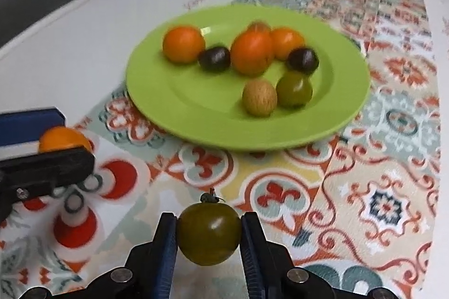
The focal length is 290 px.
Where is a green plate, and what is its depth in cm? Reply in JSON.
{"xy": [205, 120], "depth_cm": 20.4}
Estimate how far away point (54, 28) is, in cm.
38.4
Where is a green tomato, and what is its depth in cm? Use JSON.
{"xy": [209, 235], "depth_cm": 10.5}
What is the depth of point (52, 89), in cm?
27.3
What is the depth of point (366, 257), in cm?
14.3
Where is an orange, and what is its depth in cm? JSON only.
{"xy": [64, 140], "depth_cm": 12.6}
